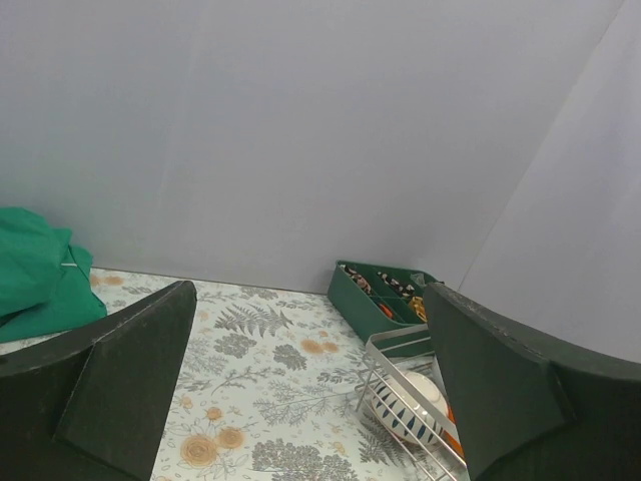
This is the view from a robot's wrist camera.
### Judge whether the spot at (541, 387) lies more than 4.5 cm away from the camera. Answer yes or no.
yes

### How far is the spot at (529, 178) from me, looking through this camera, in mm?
970 mm

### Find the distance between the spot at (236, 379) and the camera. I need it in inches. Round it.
22 in

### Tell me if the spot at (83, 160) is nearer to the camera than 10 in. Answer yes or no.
no

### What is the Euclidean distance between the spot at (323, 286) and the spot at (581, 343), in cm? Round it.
56 cm

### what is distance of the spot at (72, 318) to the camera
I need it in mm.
514 mm

